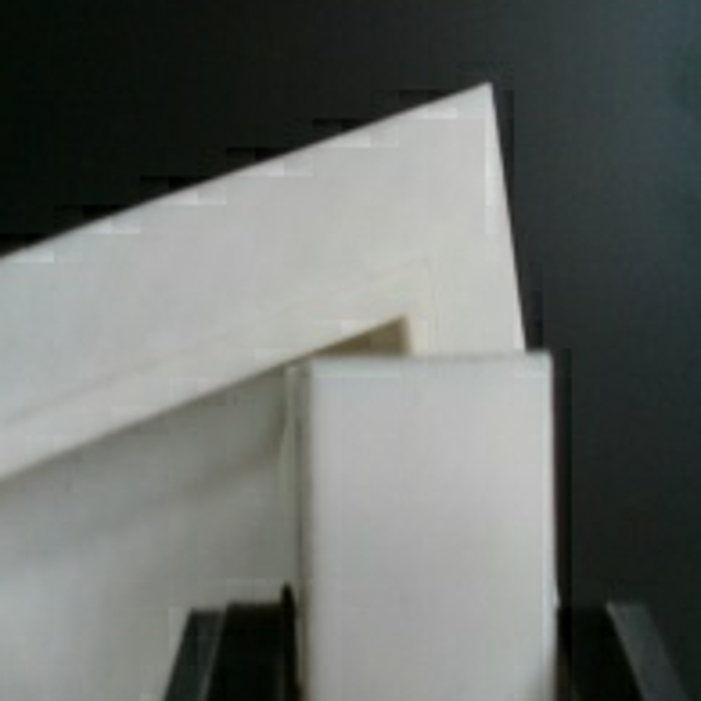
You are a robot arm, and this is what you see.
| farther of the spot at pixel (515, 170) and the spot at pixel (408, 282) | spot at pixel (515, 170) |
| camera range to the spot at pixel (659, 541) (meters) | 0.164 |
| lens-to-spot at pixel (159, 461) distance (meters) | 0.160 |
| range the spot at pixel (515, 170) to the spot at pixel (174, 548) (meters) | 0.114 |
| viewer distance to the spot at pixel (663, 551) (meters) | 0.164 |
